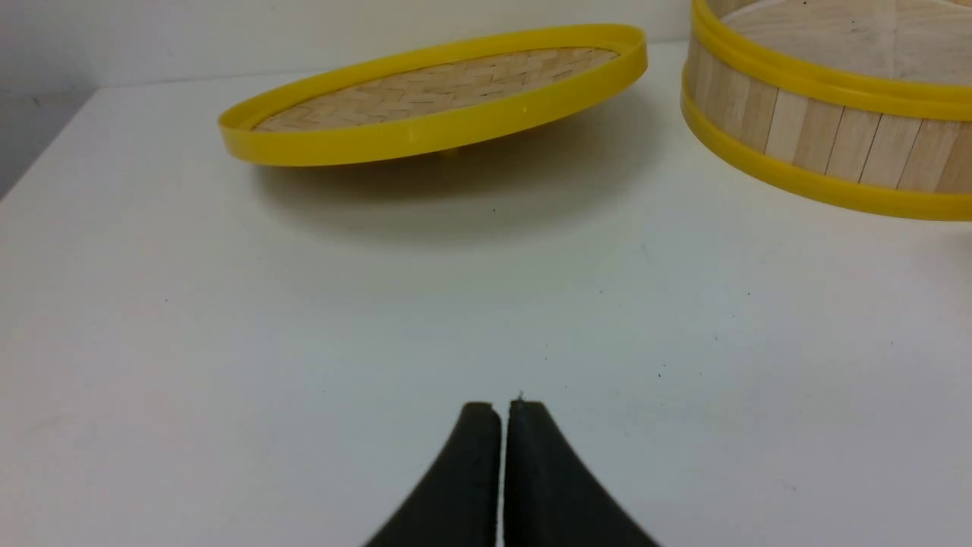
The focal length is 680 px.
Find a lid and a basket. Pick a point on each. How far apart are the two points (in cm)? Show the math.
Lid: pixel (433, 99), depth ~ 44.0 cm
Basket: pixel (812, 145), depth ~ 34.1 cm
Gap in the image plane ~ 20.1 cm
Depth gap = 44.0 - 34.1 = 9.9 cm
Total distance = sqrt(gap in the image plane**2 + depth gap**2) = sqrt(20.1**2 + 9.9**2) = 22.4 cm
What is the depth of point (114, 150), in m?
0.42
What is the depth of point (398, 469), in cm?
23.8
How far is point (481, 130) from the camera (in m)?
0.28
